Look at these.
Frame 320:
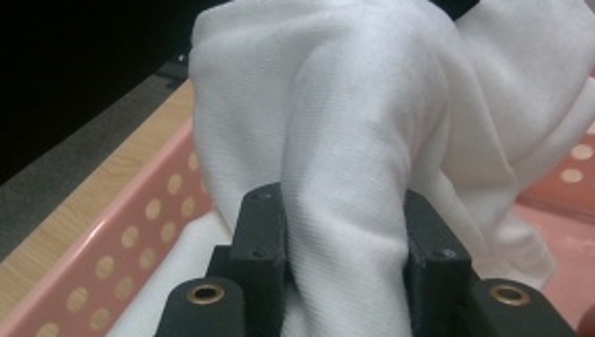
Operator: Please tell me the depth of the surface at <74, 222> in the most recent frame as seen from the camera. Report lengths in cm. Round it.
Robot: 29 cm
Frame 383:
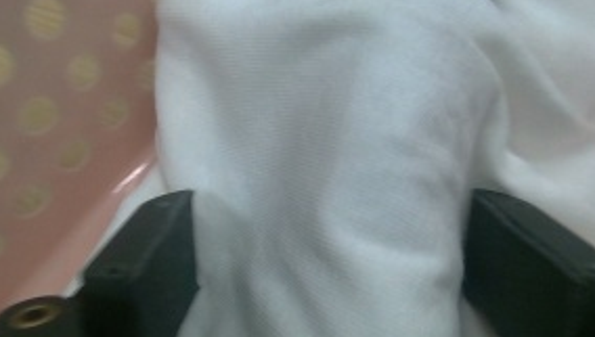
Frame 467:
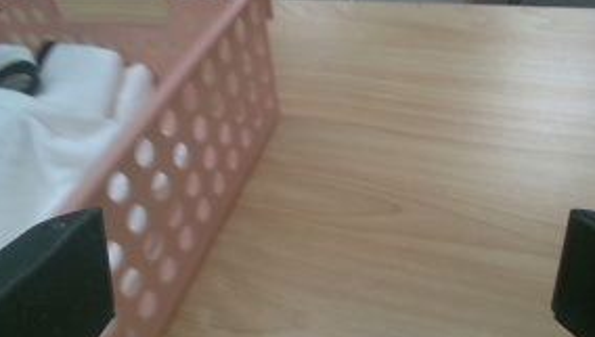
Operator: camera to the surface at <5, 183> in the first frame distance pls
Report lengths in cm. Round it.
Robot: 125 cm
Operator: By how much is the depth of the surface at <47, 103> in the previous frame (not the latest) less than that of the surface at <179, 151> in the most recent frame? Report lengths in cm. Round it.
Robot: 6 cm
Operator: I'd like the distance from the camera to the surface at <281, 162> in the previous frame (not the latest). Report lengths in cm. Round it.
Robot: 8 cm
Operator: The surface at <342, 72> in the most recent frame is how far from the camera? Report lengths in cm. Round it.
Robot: 28 cm
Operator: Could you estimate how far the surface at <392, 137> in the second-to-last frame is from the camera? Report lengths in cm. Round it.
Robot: 7 cm
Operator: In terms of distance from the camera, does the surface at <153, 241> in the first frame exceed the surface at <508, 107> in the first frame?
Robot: yes
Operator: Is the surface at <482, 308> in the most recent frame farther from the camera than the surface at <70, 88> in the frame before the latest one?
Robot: yes
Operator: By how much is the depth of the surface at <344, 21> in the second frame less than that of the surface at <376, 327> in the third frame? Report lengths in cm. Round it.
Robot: 9 cm
